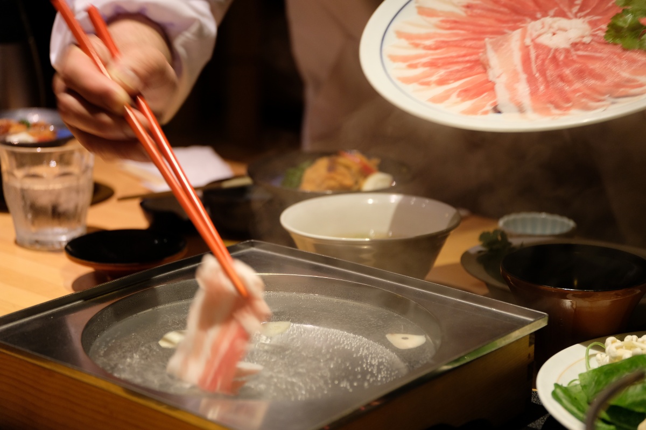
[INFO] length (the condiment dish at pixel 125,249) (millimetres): 107
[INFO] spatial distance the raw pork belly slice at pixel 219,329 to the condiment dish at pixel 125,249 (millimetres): 266
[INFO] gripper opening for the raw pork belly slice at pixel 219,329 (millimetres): 42
